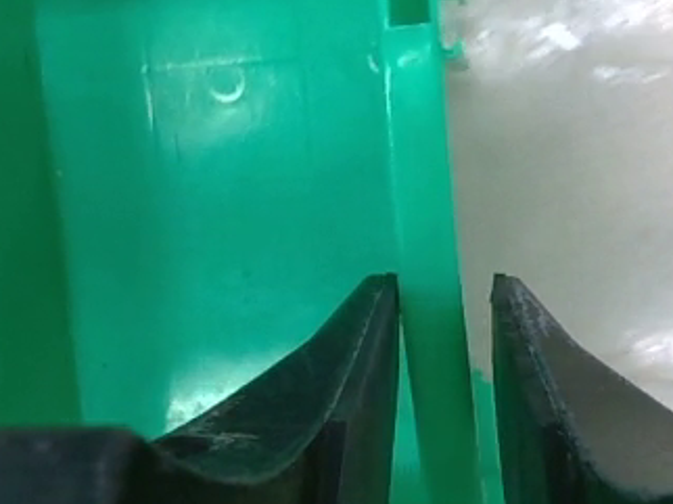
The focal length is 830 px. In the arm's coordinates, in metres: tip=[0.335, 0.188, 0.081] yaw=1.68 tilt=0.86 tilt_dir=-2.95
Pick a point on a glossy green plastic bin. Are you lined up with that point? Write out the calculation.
Glossy green plastic bin: pixel (109, 95)
Spot straight below the gripper: (445, 295)
Offset right in the picture ≈ -0.089 m
Offset up in the picture ≈ 0.041 m
Picture right, in the arm's axes = (cos(yaw), sin(yaw)) = (cos(1.68), sin(1.68)) = (-0.109, 0.994)
Picture up, in the arm's axes = (-sin(yaw), cos(yaw)) = (-0.994, -0.109)
Move = offset right × picture right + offset up × picture up = -0.089 × (-0.109, 0.994) + 0.041 × (-0.994, -0.109) = (-0.031, -0.093) m
Target = tip + move = (0.335, 0.188) + (-0.031, -0.093) = (0.304, 0.095) m
Distance to move = √((-0.031)² + (-0.093)²) = 0.098 m
Lined up (within 0.02 m)? 0.098 ≥ 0.02, so no
